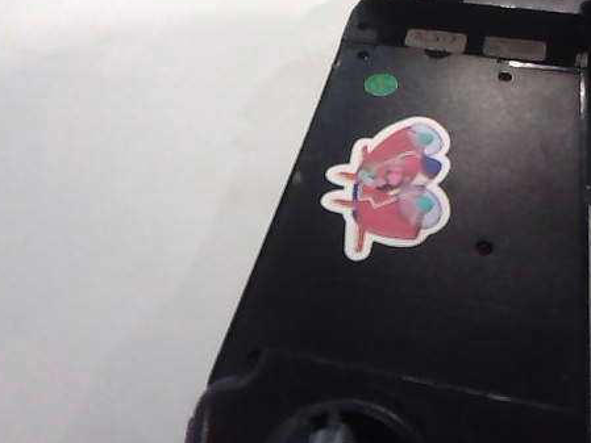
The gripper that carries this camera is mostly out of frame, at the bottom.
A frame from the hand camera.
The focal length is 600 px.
How much more forward travel do the fingers need to be level with the red cartoon sticker? Approximately 3.0 in.
L/R offset to the red cartoon sticker from the tips? For the red cartoon sticker: 0.5 in right.
